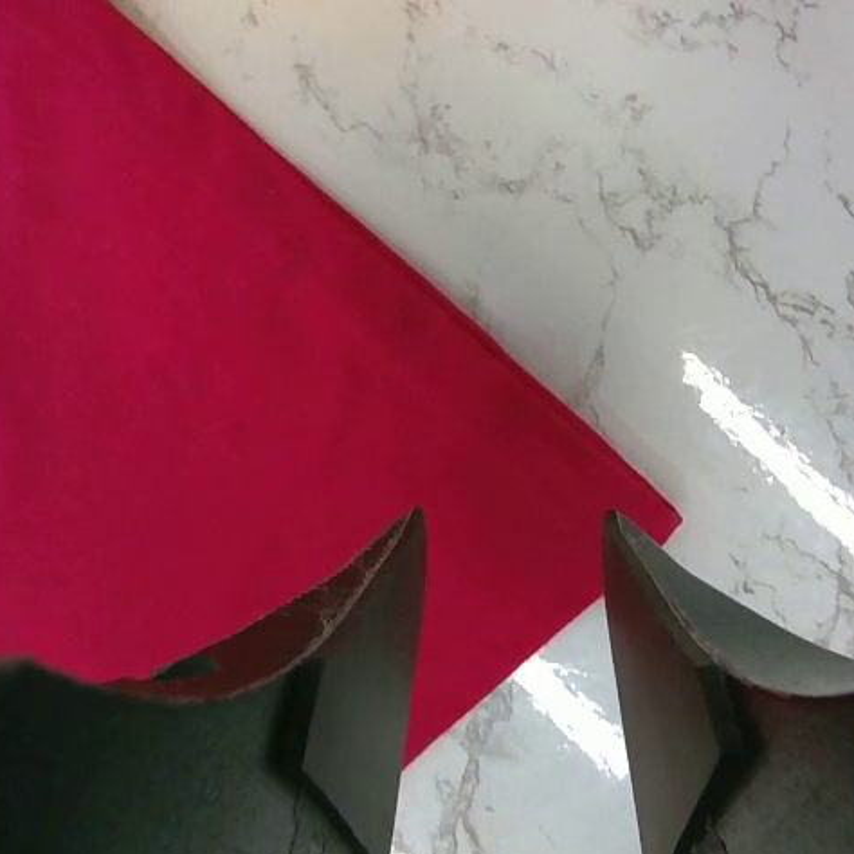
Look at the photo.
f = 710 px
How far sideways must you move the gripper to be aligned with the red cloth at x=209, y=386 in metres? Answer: 0.080 to the left
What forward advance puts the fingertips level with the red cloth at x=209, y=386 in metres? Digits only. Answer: 0.050
